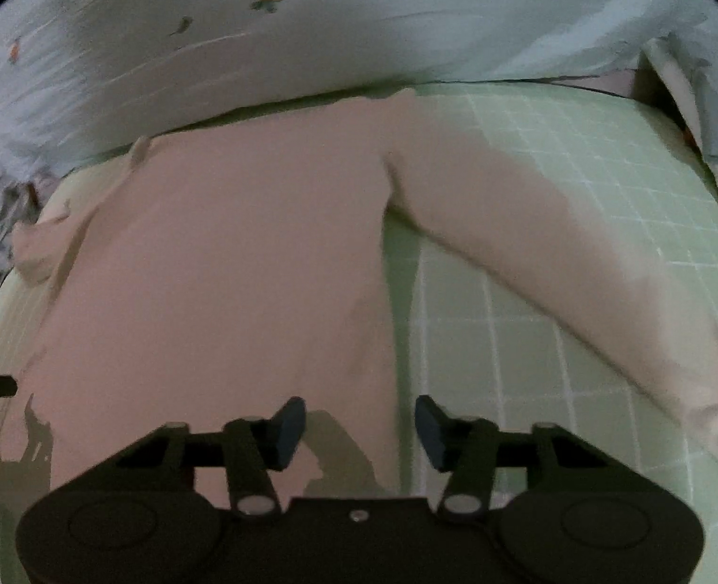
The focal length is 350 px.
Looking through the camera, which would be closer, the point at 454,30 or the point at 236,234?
the point at 236,234

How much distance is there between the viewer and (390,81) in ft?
1.321

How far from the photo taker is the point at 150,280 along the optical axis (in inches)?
9.54

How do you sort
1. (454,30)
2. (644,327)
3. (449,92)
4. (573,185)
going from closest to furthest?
1. (644,327)
2. (573,185)
3. (454,30)
4. (449,92)

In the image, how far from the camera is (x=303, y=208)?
10.20 inches

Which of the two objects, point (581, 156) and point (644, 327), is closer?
point (644, 327)

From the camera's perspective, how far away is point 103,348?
0.209 meters

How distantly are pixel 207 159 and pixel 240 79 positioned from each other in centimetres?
12.7

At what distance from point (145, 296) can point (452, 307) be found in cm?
21.8

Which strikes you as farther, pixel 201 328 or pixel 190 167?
pixel 190 167

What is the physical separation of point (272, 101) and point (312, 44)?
0.109 meters

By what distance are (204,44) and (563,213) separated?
43.5cm

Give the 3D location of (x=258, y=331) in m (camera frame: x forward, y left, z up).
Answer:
(0.193, 0.057, -0.022)

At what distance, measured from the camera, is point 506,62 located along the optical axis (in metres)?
0.361

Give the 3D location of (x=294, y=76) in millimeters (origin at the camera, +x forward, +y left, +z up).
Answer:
(383, 82, 276)

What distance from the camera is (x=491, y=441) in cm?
7.6

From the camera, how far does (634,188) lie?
235 mm

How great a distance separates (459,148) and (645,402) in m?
0.252

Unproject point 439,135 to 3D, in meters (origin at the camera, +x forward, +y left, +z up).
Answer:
(0.311, -0.077, 0.152)

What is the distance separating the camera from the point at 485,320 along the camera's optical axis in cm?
18.1

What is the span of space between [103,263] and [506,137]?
41.4cm

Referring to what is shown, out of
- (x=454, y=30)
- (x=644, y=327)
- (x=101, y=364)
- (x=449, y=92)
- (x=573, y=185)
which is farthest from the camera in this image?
(x=449, y=92)

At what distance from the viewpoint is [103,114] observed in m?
0.413
